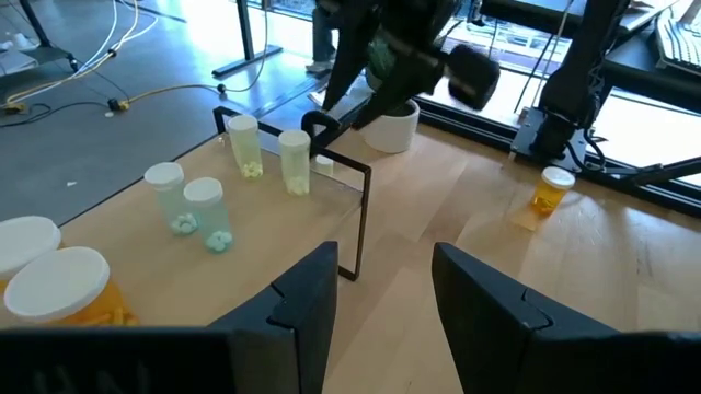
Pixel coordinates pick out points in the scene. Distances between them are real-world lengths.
Based on this photo, what's the distance between the spot at pixel [124, 130] and the spot at pixel [592, 248]? Roughly is fine.
254 cm.
What depth does the camera see the spot at pixel [67, 138] at? Roughly is fine.
213 cm.
How far does the spot at pixel [348, 203] lie from the point of view of this shot? Roughly is fine.
35 cm.
What's the camera depth reading for the spot at pixel [421, 204]? Roughly is fine.
58 cm.
What is the distance between the camera and the spot at pixel [400, 345]? Roughly is fine.
40 cm.
Tell me if the spot at pixel [592, 248] is farther away than the spot at pixel [631, 33].
No.
How far does the camera sit from the spot at pixel [124, 130]? Roughly is fine.
223 cm.
How far would I have to move to get from the spot at pixel [631, 33] to the spot at pixel [400, 345] in a straight line? Roughly is fine.
121 cm.
